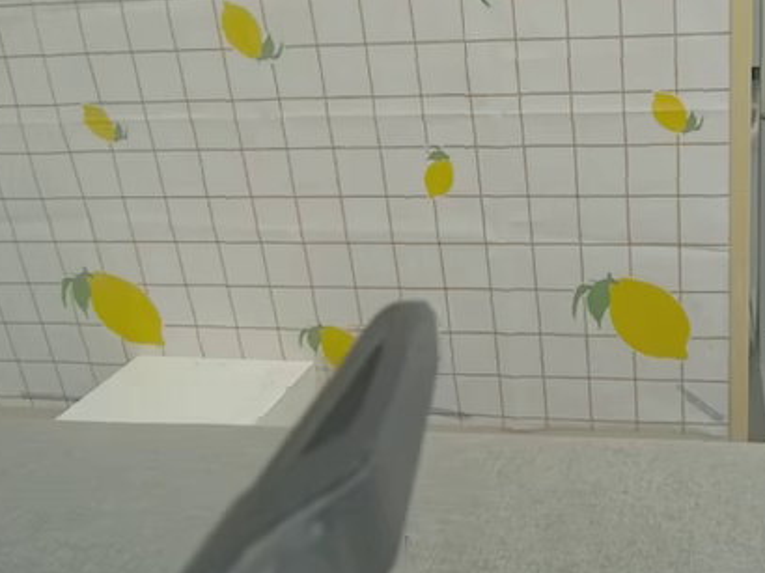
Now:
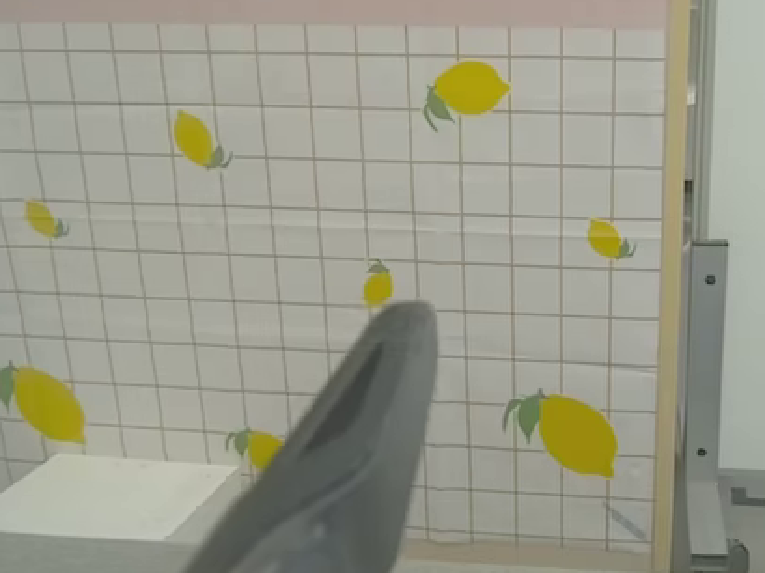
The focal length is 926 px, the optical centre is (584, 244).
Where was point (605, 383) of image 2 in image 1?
[676, 264]
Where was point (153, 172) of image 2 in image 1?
[205, 68]
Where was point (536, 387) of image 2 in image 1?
[605, 271]
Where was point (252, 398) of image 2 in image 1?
[322, 293]
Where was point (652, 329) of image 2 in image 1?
[723, 205]
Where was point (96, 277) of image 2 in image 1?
[158, 178]
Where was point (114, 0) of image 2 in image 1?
out of view
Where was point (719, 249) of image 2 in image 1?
out of view
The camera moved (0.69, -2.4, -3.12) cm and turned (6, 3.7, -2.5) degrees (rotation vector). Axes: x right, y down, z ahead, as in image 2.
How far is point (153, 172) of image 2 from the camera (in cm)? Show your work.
Same point in image 1: (205, 68)
Lens distortion: small
Corrected for the turn = (205, 68) rotated by (-6, -3.7, 2.5) degrees = (146, 145)
Shift in y = 145 - 172 = -27 px
Pixels from centre = 145 - 244 = -99 px
Depth = (focal length * move down - pixels from centre * move ahead) / shift = (926 * (-2.4) - (-99) * (-3.12)) / (-27) = (-2222.4 - 308.88) / (-27) = -2531.28 / (-27) = 93.8 cm
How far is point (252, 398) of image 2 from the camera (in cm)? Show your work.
Same point in image 1: (322, 293)
Lens distortion: small
Corrected for the turn = (322, 293) rotated by (-6, -3.7, 2.5) degrees = (249, 380)
Shift in y = 380 - 398 = -18 px
Pixels from centre = 380 - 244 = 136 px
Depth = (focal length * move down - pixels from centre * move ahead) / shift = (926 * (-2.4) - 136 * (-3.12)) / (-18) = (-2222.4 - (-424.32)) / (-18) = -1798.08 / (-18) = 99.9 cm
